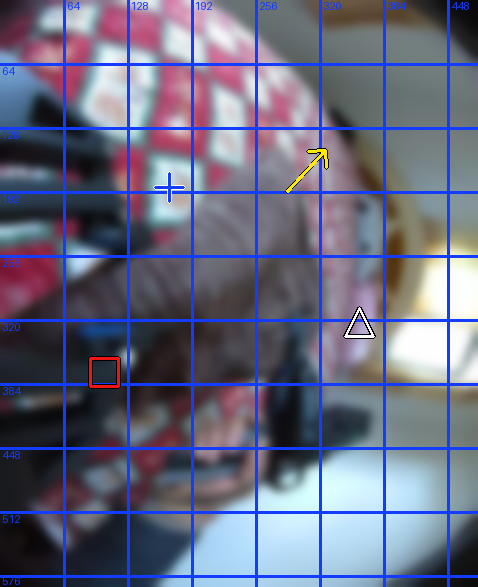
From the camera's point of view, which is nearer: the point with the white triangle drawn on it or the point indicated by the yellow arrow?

The point indicated by the yellow arrow.

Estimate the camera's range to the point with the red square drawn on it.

Around 2.5 inches.

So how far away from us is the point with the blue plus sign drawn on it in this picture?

Around 9.2 inches.

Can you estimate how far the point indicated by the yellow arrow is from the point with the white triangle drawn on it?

Around 42.8 inches.

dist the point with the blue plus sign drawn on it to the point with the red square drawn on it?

Around 8.8 inches.

